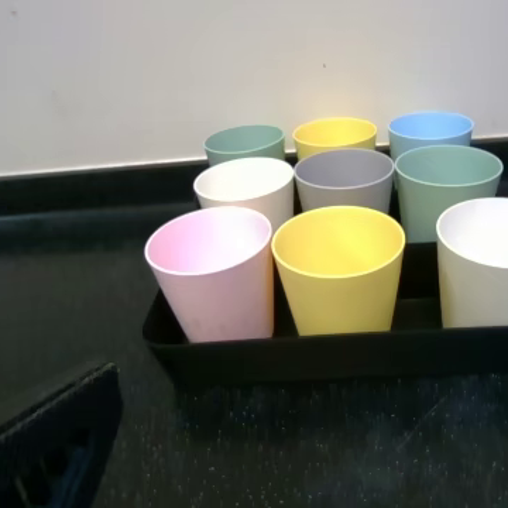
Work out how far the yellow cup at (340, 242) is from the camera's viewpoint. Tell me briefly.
34.8 cm, roughly.

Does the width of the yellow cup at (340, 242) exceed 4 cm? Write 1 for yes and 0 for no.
1

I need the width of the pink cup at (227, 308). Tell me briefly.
About 7.4 cm.

